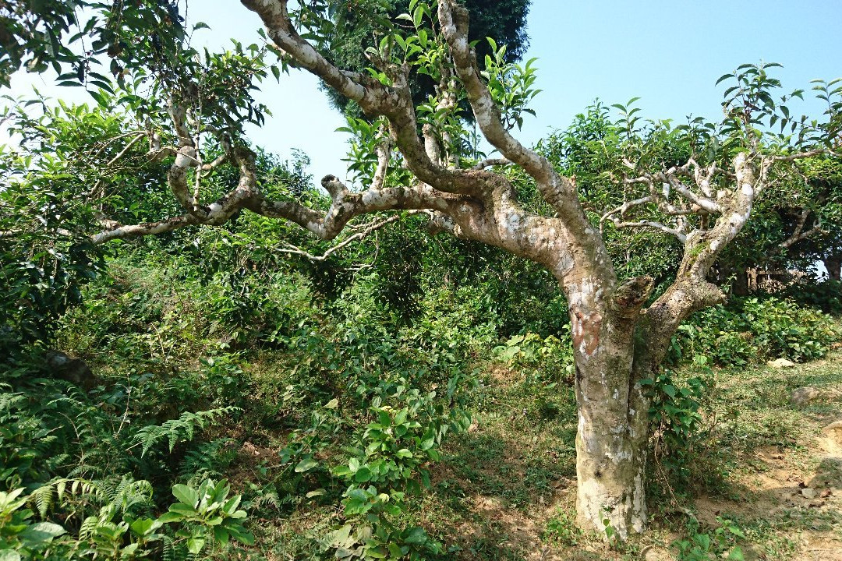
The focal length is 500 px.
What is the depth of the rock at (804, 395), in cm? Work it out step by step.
Edges: (789, 396), (818, 396)
Physical size ≈ 34.5 cm
Size in the image = 818 - 789 = 29 px
Distance = focal length × physical size / size in the image = 500 × 34.5 / 29 = 594.8 cm
